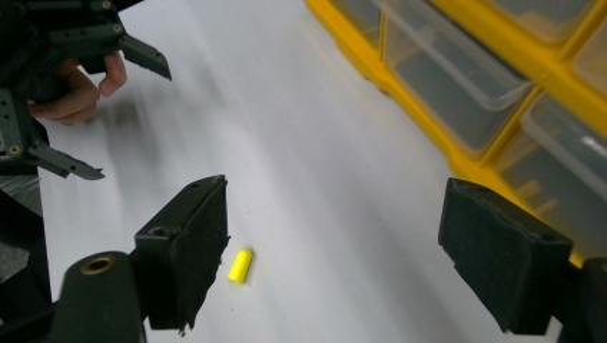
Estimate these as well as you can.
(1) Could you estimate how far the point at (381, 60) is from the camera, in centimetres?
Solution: About 26.4 cm.
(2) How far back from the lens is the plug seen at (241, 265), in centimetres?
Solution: Close to 22.7 cm.
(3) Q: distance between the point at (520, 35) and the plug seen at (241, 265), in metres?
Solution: About 0.212 m, straight-line.
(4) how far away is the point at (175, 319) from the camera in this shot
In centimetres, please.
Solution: 6.8 cm or so.
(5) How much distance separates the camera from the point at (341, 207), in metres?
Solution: The camera is 0.243 m from the point at (341, 207).
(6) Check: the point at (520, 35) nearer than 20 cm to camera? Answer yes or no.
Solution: yes
